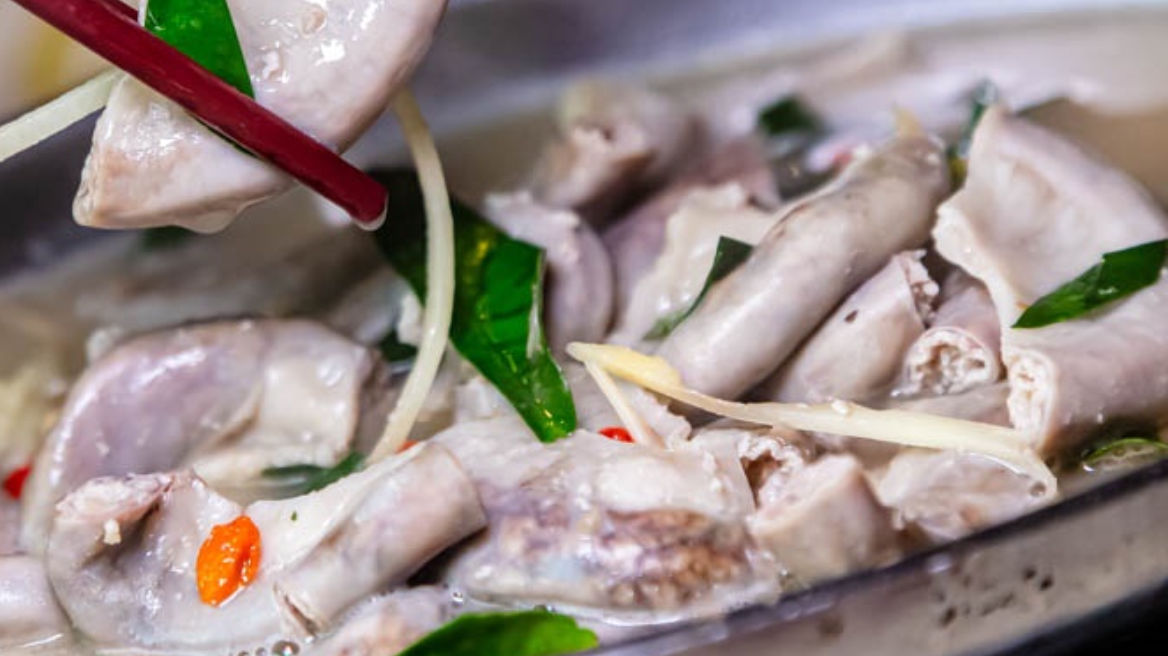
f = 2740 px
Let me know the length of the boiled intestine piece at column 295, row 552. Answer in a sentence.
Along its longest axis, the boiled intestine piece at column 295, row 552 measures 0.050 m.
